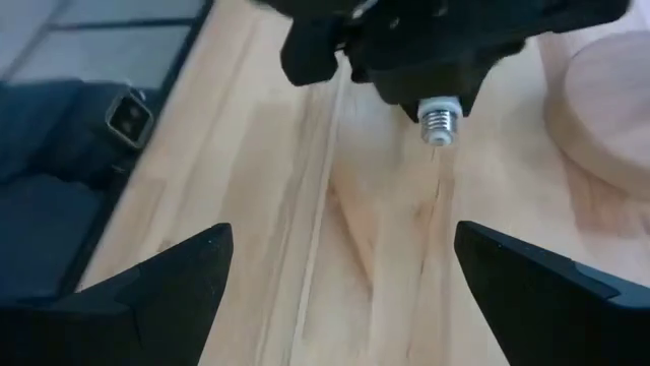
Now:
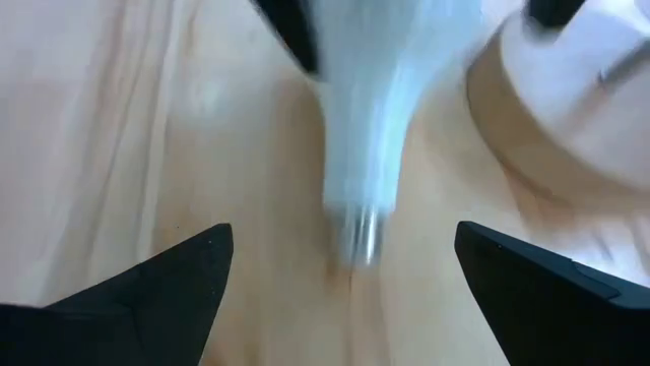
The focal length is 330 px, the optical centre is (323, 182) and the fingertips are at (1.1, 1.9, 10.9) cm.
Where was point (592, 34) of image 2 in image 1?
out of view
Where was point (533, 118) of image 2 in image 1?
[584, 128]
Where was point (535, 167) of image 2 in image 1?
[590, 161]
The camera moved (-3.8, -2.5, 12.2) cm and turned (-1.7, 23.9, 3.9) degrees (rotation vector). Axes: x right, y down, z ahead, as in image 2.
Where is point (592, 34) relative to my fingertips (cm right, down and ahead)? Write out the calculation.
Match in image 1: out of view, so can't triangulate
Depth by eye ≈ 21.2 cm
Right of the camera ≈ 17.5 cm
Down from the camera ≈ -9.7 cm
From the fingertips = (right, down, depth) − fingertips = (17.5, -9.7, 21.2) − (1.1, 1.9, 10.9) = (16.4, -11.6, 10.3) cm
Between the fingers? no
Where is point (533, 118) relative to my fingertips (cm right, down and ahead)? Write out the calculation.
Match in image 1: (584, 128)
Lens distortion: small
With the camera's turn undone = (584, 128) rotated by (1.7, -23.9, -3.9) degrees = (405, 119)
Parallax in x = 405 − 533 = -128 px
Pixels from centre = 405 − 323 = 82 px
Depth = (focal length × move right − pixels from centre × move ahead) / parallax = (330 × (-3.8) − 82 × 12.2) / (-128) = (-1254 − 1000.4) / (-128) = -2254.4 / (-128) = 17.6 cm
Right of the camera = (x − centre x) × depth / focal length = (533 − 323) × 17.6 / 330 = 11.2 cm
Down from the camera = (y − centre y) × depth / focal length = (118 − 182) × 17.6 / 330 = -3.4 cm
From the fingertips = (right, down, depth) − fingertips = (11.2, -3.4, 17.6) − (1.1, 1.9, 10.9) = (10.1, -5.3, 6.7) cm
Between the fingers? no
